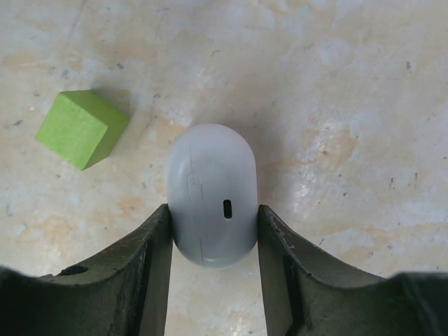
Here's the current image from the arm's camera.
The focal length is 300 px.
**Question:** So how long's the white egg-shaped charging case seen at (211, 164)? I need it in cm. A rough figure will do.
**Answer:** 6

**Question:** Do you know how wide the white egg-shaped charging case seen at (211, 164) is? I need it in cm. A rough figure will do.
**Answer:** 4

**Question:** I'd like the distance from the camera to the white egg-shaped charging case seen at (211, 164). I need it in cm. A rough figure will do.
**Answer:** 12

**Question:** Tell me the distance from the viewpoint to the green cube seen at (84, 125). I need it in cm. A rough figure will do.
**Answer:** 13

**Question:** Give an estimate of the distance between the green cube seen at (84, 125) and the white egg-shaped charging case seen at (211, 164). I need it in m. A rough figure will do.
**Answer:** 0.06

